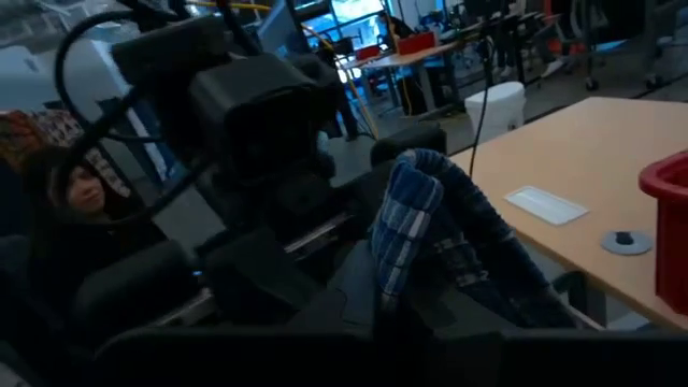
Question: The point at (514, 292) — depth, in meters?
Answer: 0.110 m

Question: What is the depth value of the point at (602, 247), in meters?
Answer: 0.615 m

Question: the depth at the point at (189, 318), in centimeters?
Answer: 15.2 cm

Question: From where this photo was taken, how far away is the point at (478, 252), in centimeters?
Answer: 10.7 cm

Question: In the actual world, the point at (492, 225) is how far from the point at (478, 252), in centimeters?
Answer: 1.0 cm

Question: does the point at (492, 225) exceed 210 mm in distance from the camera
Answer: no

